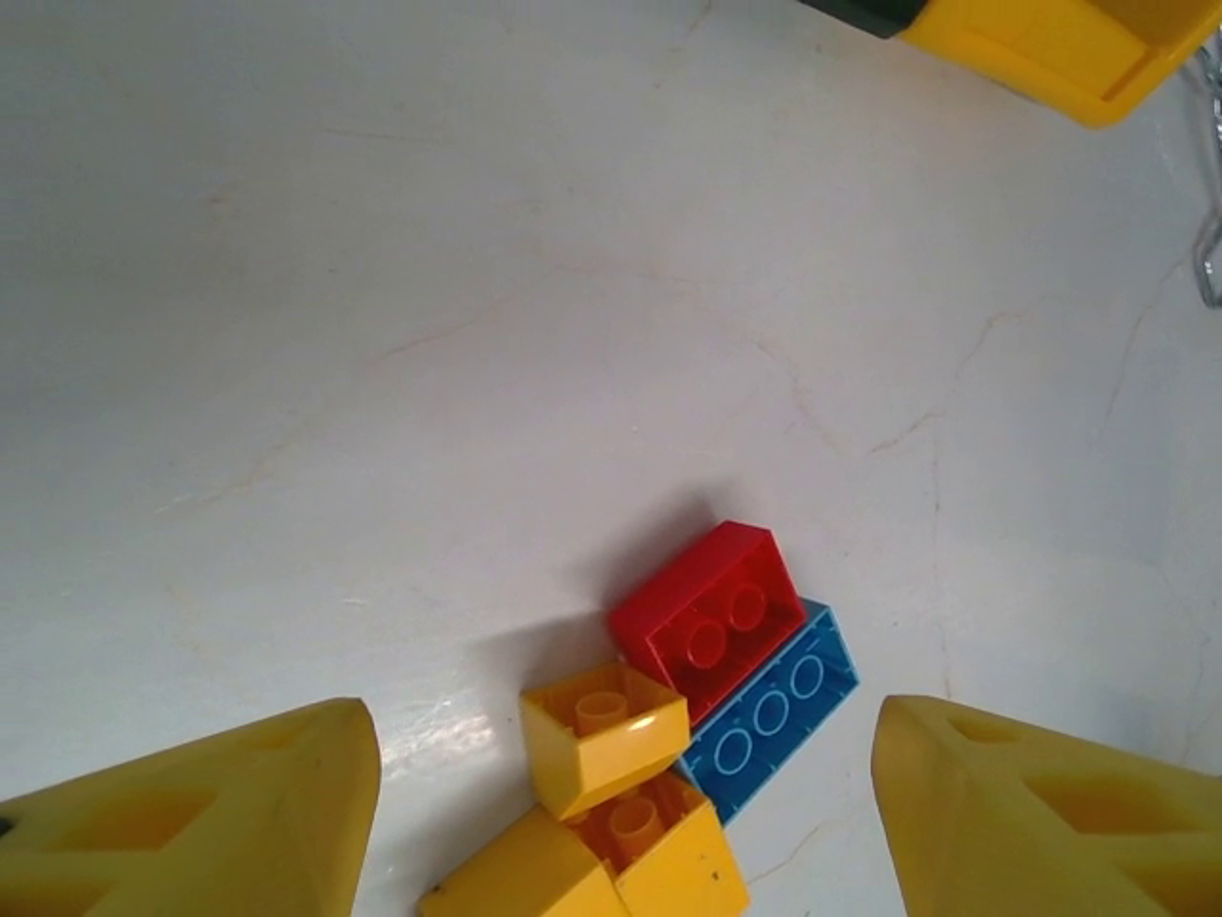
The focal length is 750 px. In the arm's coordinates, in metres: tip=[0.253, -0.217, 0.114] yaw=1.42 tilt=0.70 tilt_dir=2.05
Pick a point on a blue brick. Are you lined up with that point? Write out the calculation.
Blue brick: pixel (774, 713)
Where the gripper would land if it went straight down: (389, 590)
Error right in the picture ~ 0.103 m
Error up in the picture ~ -0.047 m
Picture right, in the arm's axes = (cos(yaw), sin(yaw)) = (cos(1.42), sin(1.42)) = (0.150, 0.989)
Picture up, in the arm's axes = (-sin(yaw), cos(yaw)) = (-0.989, 0.150)
Move = error right * picture right + error up * picture up = 0.103 * (0.150, 0.989) + (-0.047) * (-0.989, 0.150) = (0.062, 0.095) m
Target = tip + move = (0.253, -0.217) + (0.062, 0.095) = (0.315, -0.122) m
Length of the move = sqrt(0.062**2 + 0.095**2) = 0.113 m
Lined up (within 0.02 m)? 0.113 >= 0.02, so no
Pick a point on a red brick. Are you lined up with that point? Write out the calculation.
Red brick: pixel (711, 608)
Where the gripper would land if it went straight down: (389, 590)
Error right in the picture ~ 0.080 m
Error up in the picture ~ -0.012 m
Picture right, in the arm's axes = (cos(yaw), sin(yaw)) = (cos(1.42), sin(1.42)) = (0.150, 0.989)
Picture up, in the arm's axes = (-sin(yaw), cos(yaw)) = (-0.989, 0.150)
Move = error right * picture right + error up * picture up = 0.080 * (0.150, 0.989) + (-0.012) * (-0.989, 0.150) = (0.024, 0.077) m
Target = tip + move = (0.253, -0.217) + (0.024, 0.077) = (0.277, -0.140) m
Length of the move = sqrt(0.024**2 + 0.077**2) = 0.081 m
Lined up (within 0.02 m)? 0.081 >= 0.02, so no
